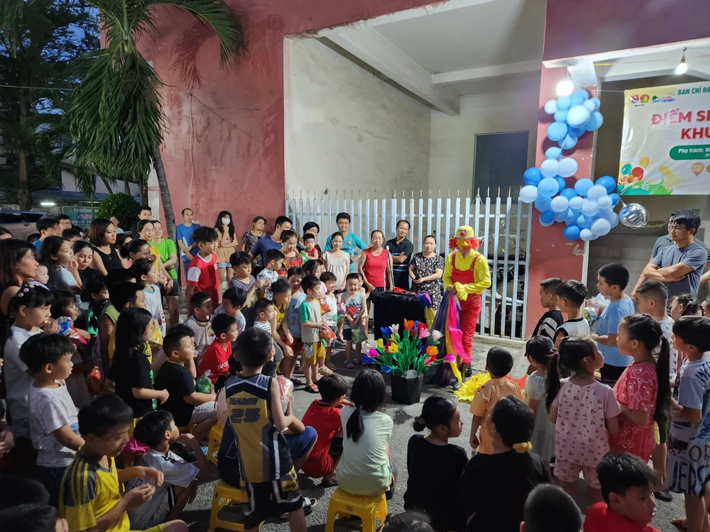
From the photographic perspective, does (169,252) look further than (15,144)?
No

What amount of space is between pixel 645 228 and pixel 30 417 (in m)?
8.90

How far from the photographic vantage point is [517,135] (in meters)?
11.7

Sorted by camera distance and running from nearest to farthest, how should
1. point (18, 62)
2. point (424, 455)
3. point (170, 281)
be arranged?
point (424, 455) < point (170, 281) < point (18, 62)

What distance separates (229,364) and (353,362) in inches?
85.4

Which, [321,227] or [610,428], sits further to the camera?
[321,227]

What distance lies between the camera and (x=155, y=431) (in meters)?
2.27

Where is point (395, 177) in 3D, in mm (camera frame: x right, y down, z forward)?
(1025, -2258, 11383)

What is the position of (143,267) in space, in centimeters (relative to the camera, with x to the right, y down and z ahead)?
(-184, 1, 387)

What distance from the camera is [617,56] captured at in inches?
204

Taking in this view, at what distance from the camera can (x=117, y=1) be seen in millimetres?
7086

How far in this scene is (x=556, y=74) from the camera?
5.69 meters

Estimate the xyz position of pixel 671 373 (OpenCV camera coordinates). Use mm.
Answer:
(2272, 773, 3201)

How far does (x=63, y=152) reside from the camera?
1526 centimetres

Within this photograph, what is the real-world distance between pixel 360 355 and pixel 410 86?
7.15 m

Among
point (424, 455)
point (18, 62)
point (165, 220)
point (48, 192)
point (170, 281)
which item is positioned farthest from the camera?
point (48, 192)

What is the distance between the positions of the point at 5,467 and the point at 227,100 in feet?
23.7

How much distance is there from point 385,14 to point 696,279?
526cm

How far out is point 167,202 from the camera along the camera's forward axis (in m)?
8.65

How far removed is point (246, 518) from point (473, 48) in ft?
31.3

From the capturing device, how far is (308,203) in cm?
769

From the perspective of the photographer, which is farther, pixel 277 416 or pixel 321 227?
pixel 321 227

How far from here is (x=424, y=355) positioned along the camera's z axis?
4160 mm
